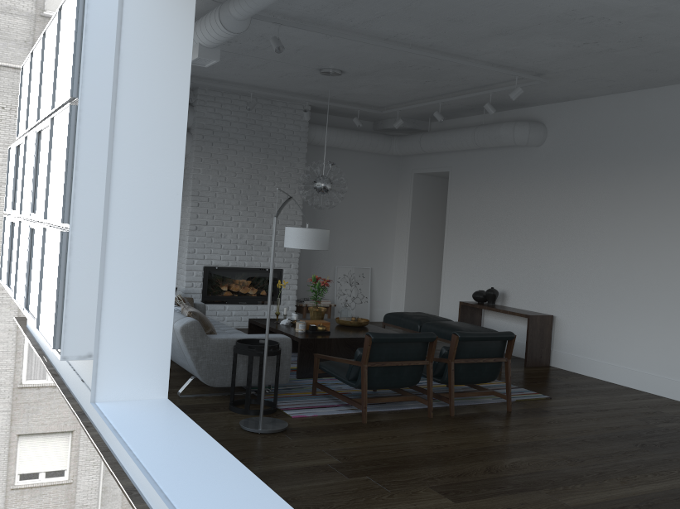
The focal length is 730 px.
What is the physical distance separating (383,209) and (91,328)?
7.74 metres

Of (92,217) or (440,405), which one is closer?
(92,217)

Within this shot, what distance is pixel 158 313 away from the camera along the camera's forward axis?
363cm

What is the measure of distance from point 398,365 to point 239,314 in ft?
15.5

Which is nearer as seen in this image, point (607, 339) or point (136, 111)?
point (136, 111)

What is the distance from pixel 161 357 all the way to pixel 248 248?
6.63m

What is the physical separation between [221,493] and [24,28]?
14392 mm

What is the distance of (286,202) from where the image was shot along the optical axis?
5.65 metres

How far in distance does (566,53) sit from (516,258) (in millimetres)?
3485

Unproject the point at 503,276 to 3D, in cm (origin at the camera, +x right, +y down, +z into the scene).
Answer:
(217, 30, 971)

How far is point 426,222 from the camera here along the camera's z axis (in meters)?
11.9

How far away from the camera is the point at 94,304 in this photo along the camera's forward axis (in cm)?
461

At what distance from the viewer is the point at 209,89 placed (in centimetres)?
984

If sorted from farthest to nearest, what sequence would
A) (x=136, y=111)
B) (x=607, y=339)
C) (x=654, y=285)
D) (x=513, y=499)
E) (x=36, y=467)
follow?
(x=36, y=467), (x=607, y=339), (x=654, y=285), (x=513, y=499), (x=136, y=111)

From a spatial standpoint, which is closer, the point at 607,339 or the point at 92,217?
the point at 92,217

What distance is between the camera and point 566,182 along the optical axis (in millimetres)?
8760

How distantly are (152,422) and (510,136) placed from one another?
6.93 meters

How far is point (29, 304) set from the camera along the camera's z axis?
11.1m

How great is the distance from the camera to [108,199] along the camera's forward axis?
3.48 m

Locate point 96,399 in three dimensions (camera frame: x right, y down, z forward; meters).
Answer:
(-1.15, 0.68, 3.52)

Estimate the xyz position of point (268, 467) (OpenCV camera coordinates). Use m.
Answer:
(-0.43, 1.30, 4.56)

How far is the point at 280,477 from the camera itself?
172 inches

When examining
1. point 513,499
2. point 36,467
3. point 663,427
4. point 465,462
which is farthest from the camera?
point 36,467
